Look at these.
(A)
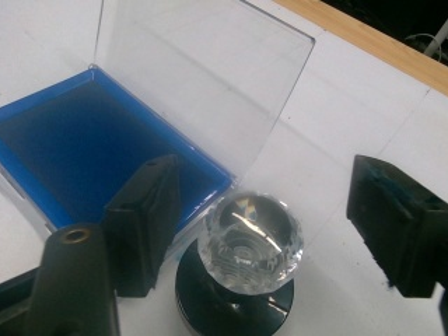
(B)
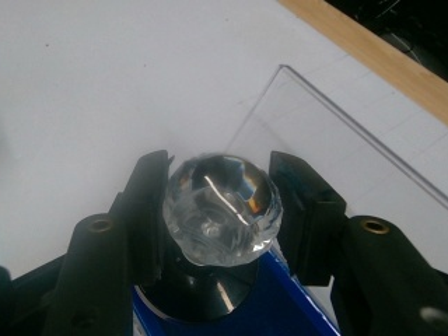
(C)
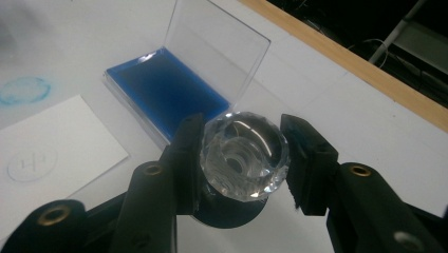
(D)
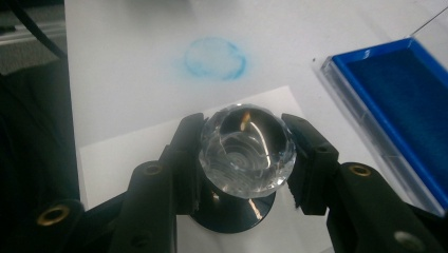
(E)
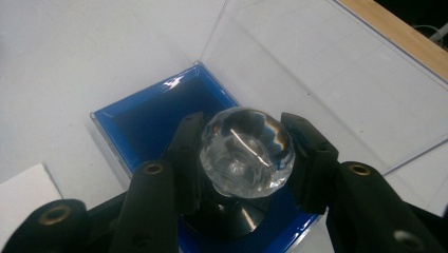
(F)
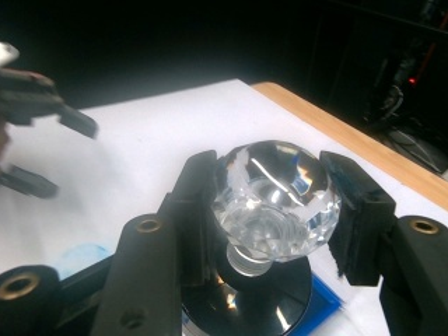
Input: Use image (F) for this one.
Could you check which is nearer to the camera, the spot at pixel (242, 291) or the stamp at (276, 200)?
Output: Pretty sure it's the stamp at (276, 200).
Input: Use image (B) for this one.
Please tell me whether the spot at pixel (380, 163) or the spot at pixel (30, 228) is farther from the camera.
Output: The spot at pixel (30, 228) is farther.
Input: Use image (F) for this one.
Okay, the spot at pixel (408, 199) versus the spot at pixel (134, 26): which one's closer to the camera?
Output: The spot at pixel (408, 199), by the look of it.
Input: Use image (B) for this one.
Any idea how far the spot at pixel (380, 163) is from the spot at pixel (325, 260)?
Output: Close to 0.081 m.
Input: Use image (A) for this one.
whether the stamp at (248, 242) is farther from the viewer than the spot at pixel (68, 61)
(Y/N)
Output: N.
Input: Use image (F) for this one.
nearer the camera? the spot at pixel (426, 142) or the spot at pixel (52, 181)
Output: It looks like the spot at pixel (52, 181) is nearer.
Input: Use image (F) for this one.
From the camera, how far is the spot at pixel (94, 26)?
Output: About 0.680 m from the camera.
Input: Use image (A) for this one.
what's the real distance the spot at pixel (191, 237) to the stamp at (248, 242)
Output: Looks like 0.074 m.
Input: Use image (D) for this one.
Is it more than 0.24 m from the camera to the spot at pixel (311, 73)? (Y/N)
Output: N.
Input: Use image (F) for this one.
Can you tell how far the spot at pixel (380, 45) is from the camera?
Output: Its depth is about 1.341 m.
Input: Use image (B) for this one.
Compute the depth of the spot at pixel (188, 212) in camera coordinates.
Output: About 0.087 m from the camera.
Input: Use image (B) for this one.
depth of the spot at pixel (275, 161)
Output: Its depth is about 0.099 m.
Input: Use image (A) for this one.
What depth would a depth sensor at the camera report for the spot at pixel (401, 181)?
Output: Somewhere near 0.079 m.
